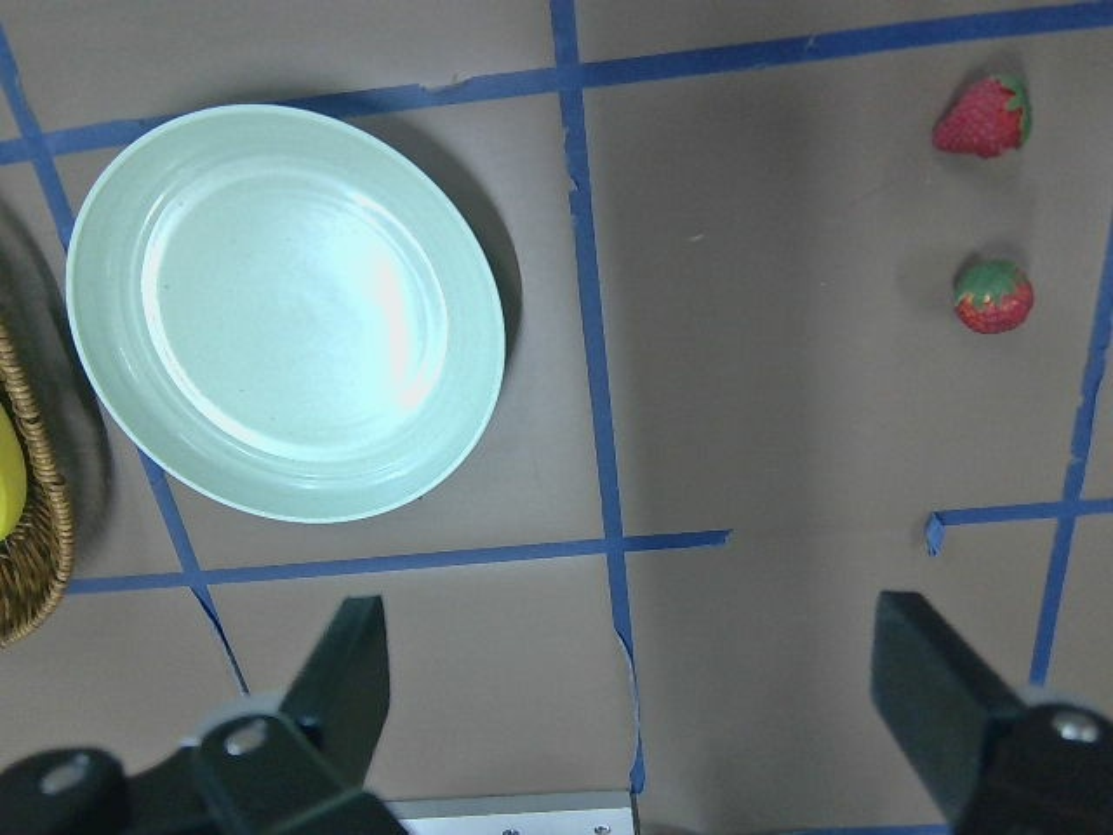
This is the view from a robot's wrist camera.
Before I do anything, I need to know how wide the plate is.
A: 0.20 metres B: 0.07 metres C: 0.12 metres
A
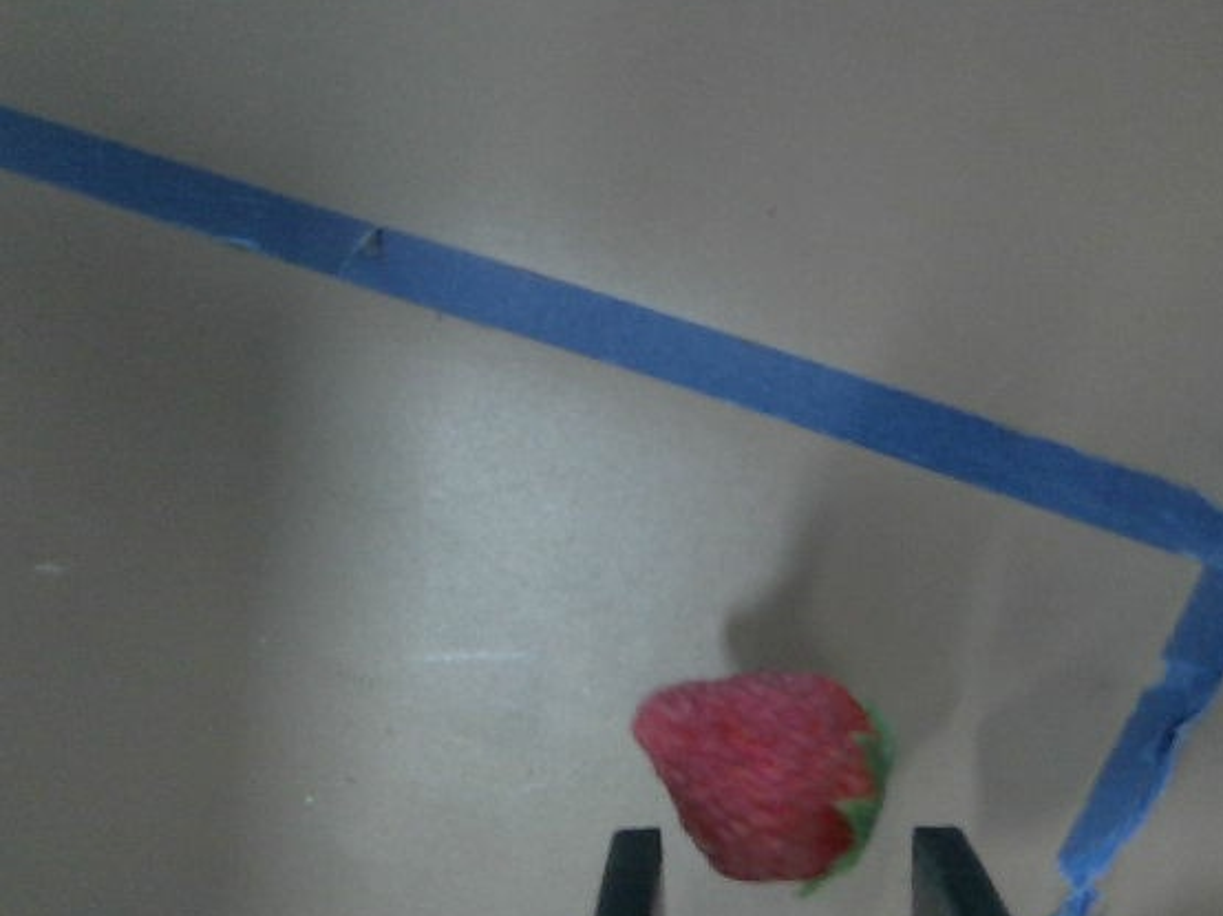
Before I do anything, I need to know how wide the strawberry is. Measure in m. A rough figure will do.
0.03 metres
